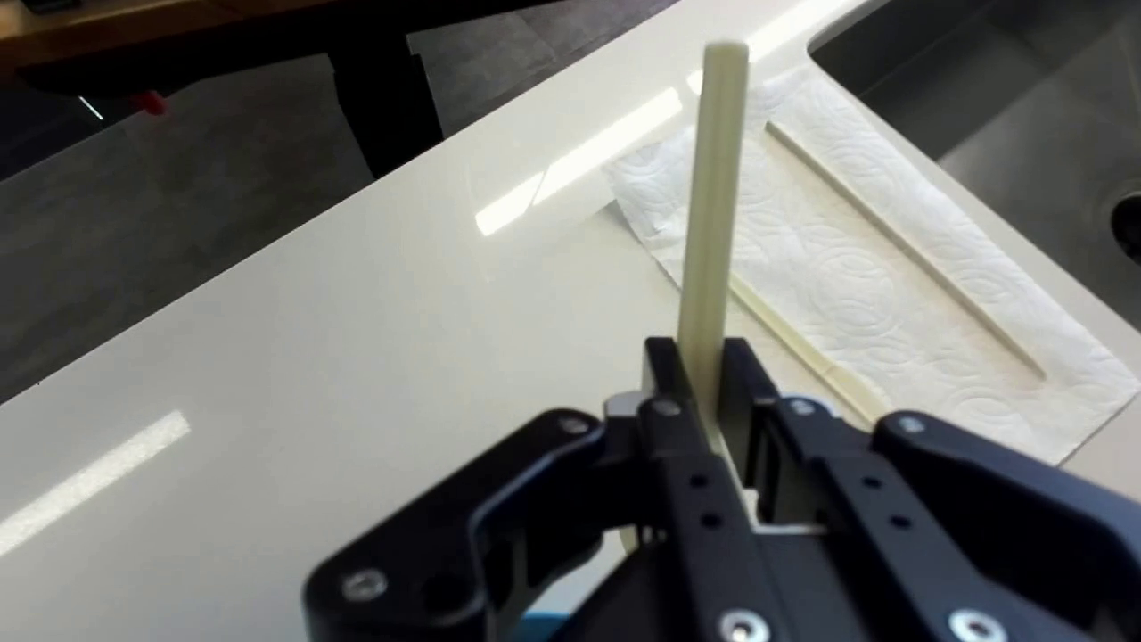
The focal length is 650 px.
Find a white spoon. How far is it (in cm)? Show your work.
Position in the image: (714, 215)
Opposite edges: (686, 245), (731, 248)
Apparent size = √((731 − 686)² + (248 − 245)²) = 45 px
Actual size ≈ 1.0 cm
Distance from the camera = focal length × actual size / apparent size = 650 × 1.0 / 45 = 14.4 cm
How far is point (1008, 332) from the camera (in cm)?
37.5
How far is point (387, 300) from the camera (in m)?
0.378
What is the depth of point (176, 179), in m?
1.441
